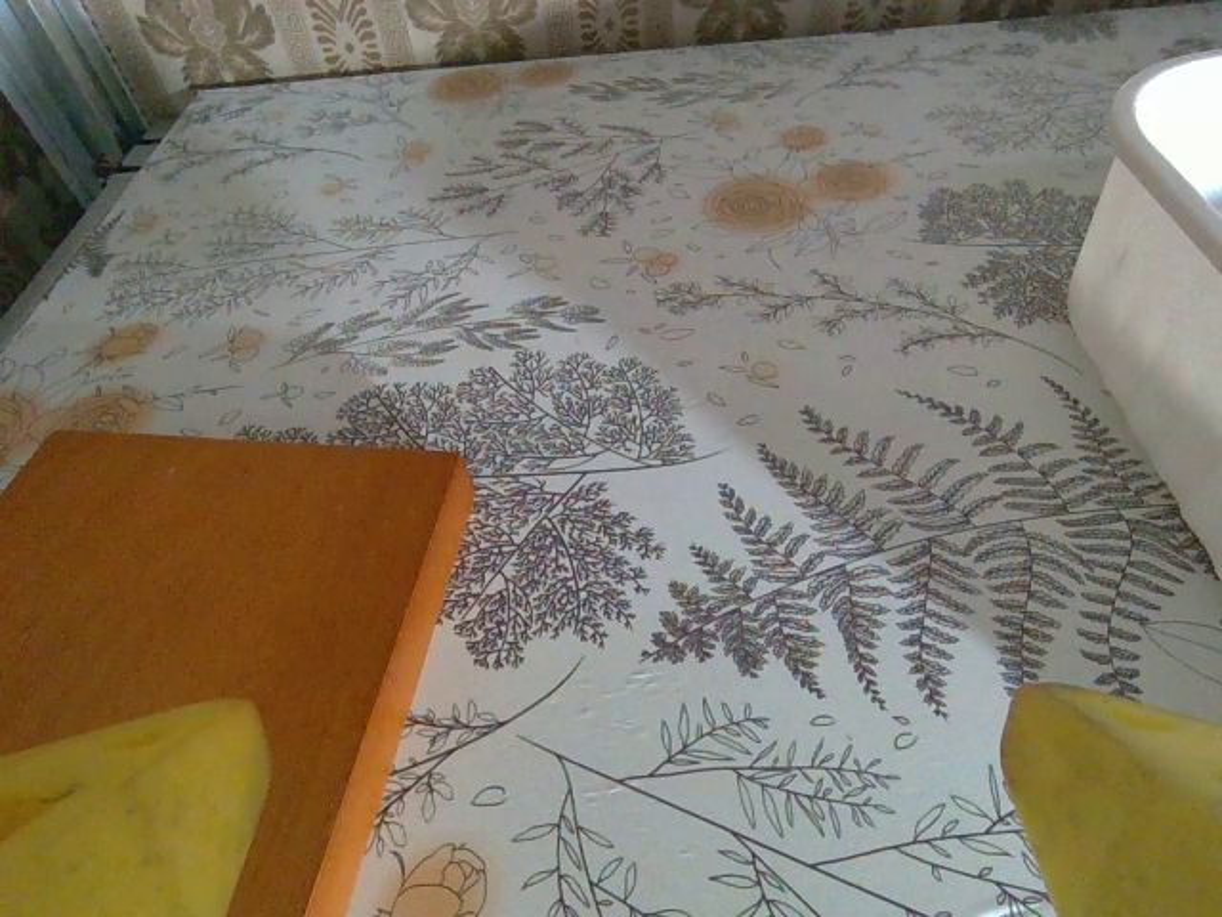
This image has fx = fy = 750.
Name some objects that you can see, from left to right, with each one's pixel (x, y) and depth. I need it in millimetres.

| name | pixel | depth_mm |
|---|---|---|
| grey curtain | [65, 107] | 386 |
| brown wooden board | [140, 575] | 173 |
| white plastic container | [1146, 285] | 179 |

